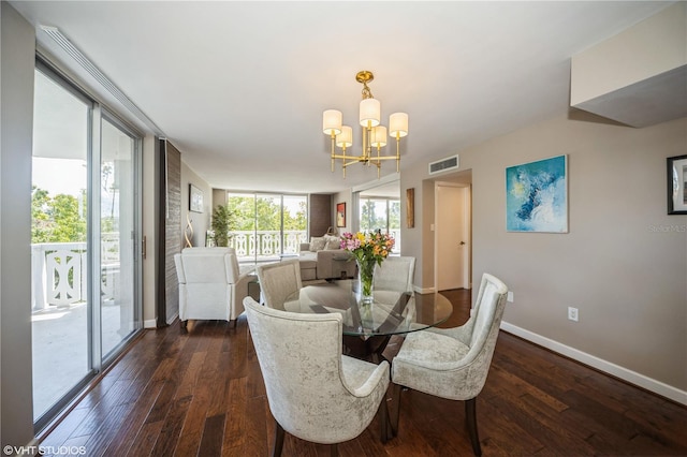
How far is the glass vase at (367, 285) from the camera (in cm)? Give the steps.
Endpoints: (366, 260), (366, 304)
True size: about 33.3 cm
Size in pixels = 304 - 260 = 44 px
Focal length: about 270 px
Depth = focal length * true size / size in pixels = 270 * 33.3 / 44 = 204.3 cm
